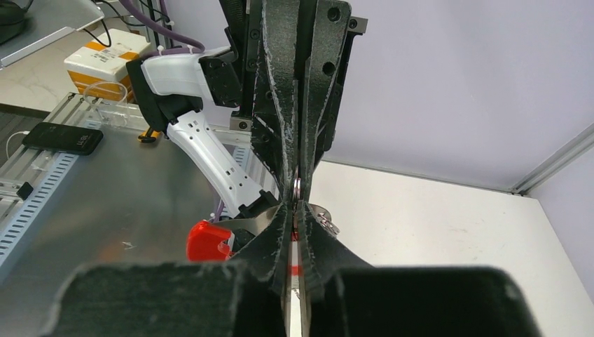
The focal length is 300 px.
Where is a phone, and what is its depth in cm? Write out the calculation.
Position in the image: (54, 137)
Edges: (29, 134), (98, 143)
Apparent size = √((98 - 29)² + (143 - 134)²) = 70 px
Physical size ≈ 15.2 cm
Depth = focal length × physical size / apparent size = 300 × 15.2 / 70 = 65.1 cm
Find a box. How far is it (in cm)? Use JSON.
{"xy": [95, 64], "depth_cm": 105.3}
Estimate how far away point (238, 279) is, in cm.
3.4
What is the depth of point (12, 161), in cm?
63.8
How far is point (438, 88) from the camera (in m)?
0.668
